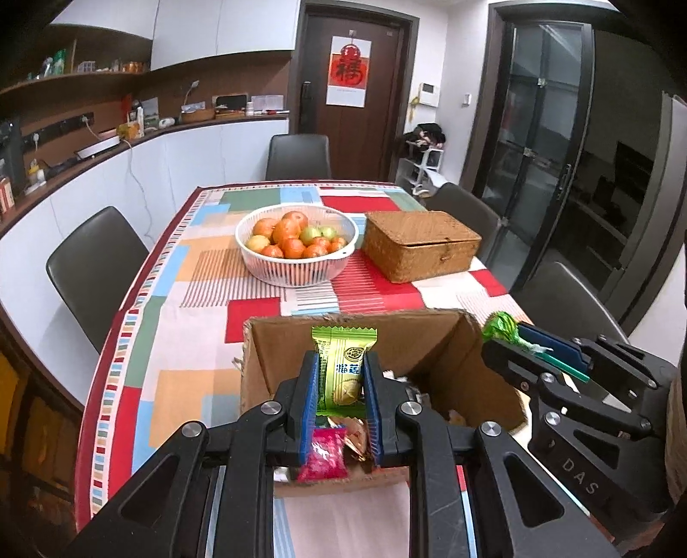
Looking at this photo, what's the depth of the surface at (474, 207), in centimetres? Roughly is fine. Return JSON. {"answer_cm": 75}
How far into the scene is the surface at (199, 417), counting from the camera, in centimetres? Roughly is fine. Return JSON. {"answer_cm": 29}
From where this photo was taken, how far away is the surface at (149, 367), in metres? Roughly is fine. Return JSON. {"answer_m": 0.32}
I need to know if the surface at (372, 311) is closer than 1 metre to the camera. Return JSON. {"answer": true}
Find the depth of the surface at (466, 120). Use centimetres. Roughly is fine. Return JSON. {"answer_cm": 149}
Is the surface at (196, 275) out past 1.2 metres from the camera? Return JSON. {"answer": false}
